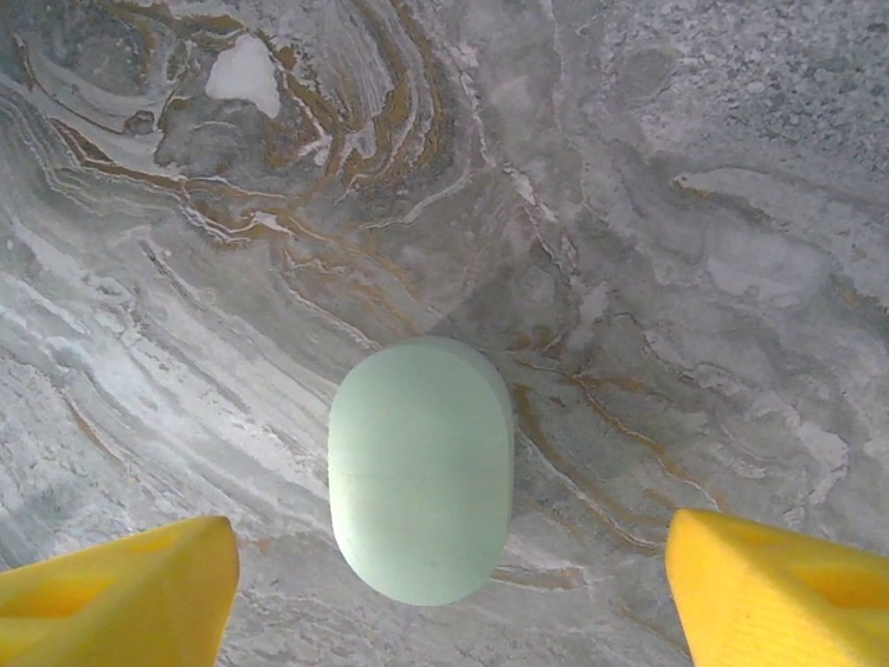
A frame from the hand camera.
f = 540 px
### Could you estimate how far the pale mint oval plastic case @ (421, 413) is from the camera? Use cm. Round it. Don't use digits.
eleven centimetres

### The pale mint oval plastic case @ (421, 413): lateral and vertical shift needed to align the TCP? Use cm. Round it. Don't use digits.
left by one centimetre and up by one centimetre

